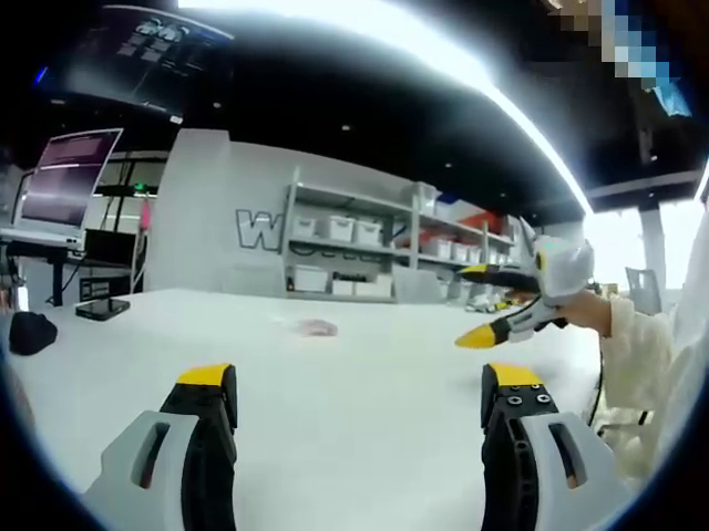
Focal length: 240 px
pixel (448, 144) distance from lens: 3.2m.
pixel (215, 222) distance from lens: 3.0m.
pixel (524, 149) distance from lens: 2.8m.
pixel (188, 113) distance from lens: 2.3m.
